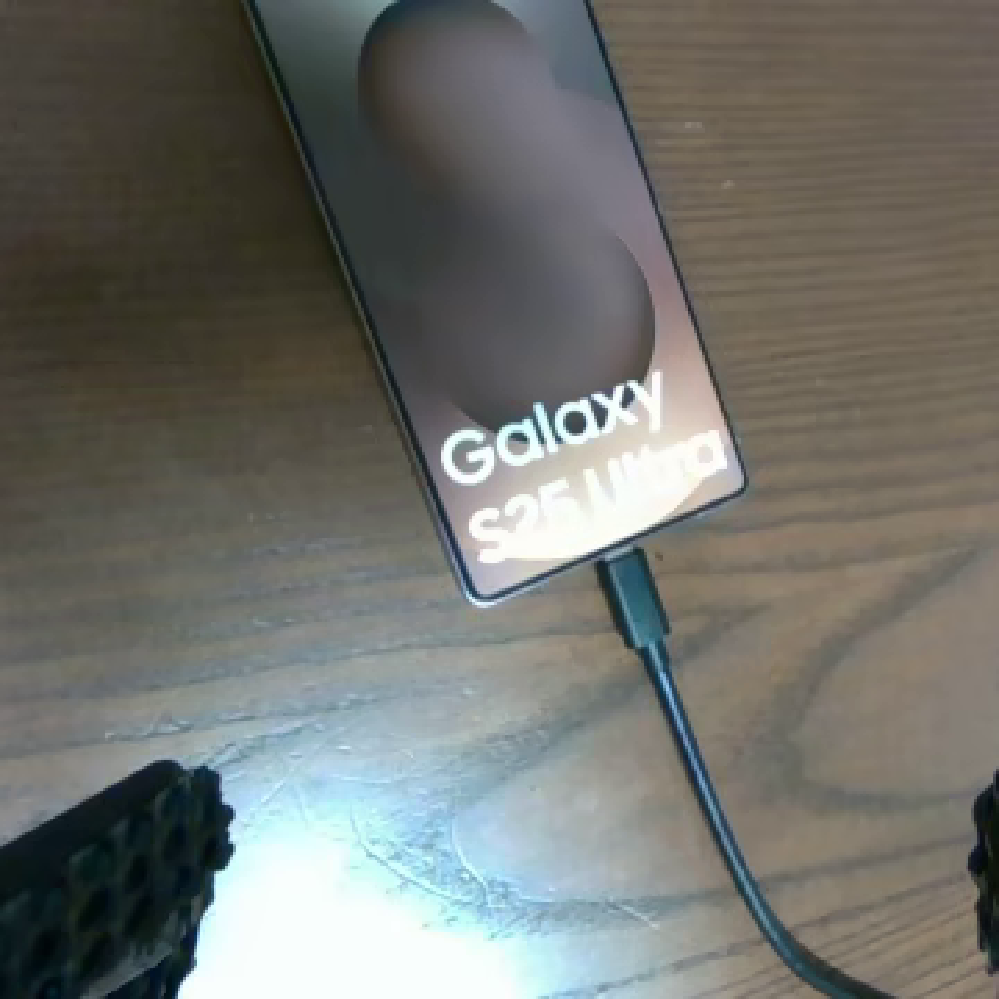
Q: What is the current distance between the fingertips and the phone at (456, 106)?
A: 16.6 centimeters
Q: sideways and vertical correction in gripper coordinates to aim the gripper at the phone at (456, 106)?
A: 3.2 centimeters to the left / 6.3 centimeters up
